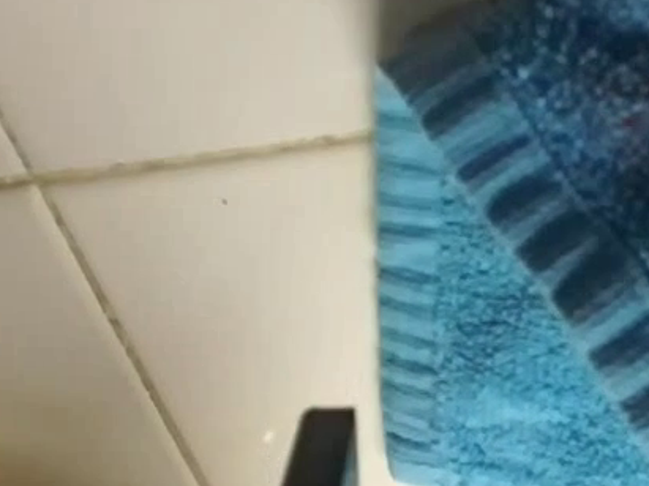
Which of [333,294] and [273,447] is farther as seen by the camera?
[273,447]

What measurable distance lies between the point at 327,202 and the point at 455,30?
0.175 ft

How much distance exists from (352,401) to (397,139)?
0.07 metres

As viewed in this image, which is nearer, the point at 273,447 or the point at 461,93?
the point at 461,93

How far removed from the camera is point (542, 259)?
185 millimetres

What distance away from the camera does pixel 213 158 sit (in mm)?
234

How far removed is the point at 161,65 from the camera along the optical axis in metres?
0.23

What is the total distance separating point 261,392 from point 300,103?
3.11 inches

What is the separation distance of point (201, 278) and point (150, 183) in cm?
2.4

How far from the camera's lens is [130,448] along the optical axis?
0.30 m

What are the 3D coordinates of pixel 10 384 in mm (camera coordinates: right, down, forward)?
(-79, 36, 302)

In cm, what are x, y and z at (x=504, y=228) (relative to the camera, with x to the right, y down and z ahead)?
(2.9, -0.2, 18.7)

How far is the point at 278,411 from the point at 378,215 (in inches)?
2.74

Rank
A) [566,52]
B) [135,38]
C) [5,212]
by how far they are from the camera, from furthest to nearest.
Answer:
[5,212] > [135,38] > [566,52]

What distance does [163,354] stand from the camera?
10.77 inches

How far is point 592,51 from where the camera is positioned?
0.572 ft

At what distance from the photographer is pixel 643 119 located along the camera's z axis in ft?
0.57

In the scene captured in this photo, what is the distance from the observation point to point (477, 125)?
0.18m

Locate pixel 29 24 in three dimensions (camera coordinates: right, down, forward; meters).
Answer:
(-0.056, -0.042, 0.233)

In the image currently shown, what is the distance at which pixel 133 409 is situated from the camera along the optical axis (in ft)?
0.95

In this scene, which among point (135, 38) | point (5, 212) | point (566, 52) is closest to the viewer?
point (566, 52)
